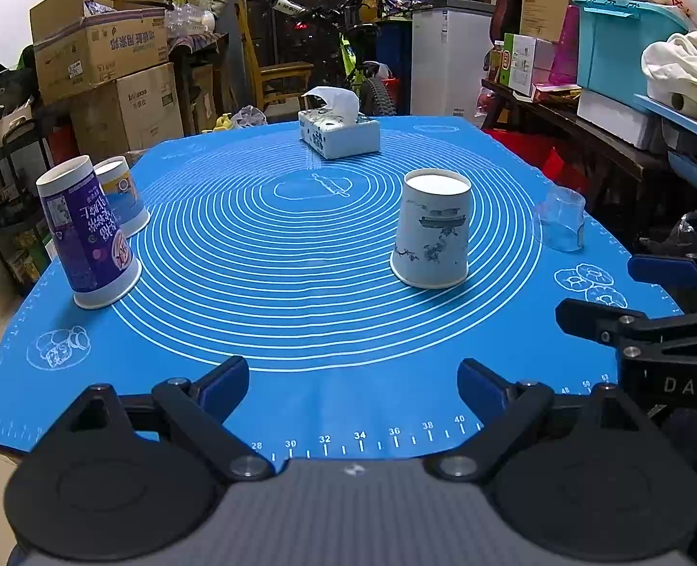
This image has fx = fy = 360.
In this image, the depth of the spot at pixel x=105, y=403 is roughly 7.5cm.
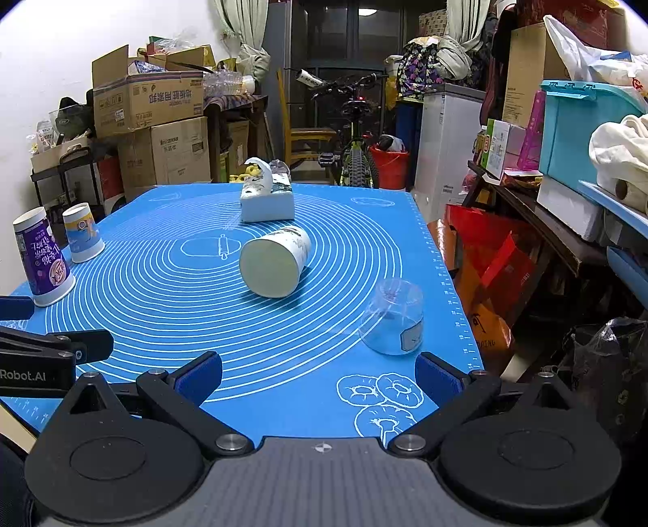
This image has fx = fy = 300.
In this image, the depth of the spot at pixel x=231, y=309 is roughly 31.8cm.
